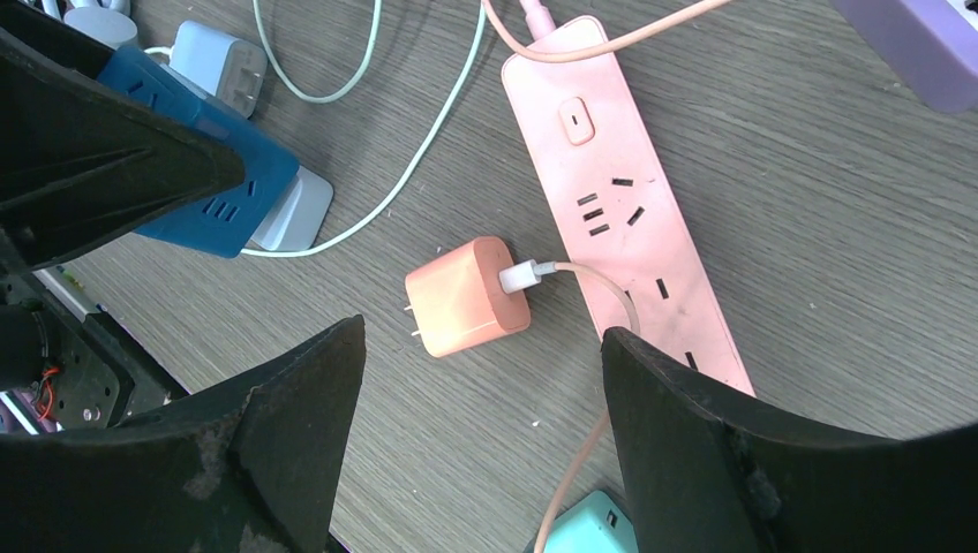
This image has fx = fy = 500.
If someone named the wrong side of the orange plug adapter for the pink power strip from the camera's view, which side would a correction say: left or right?
(a) right
(b) left
(a) right
Does nudging the orange plug adapter toward the right edge of the picture mean closing in on the pink power strip sideways?
(a) yes
(b) no
(a) yes
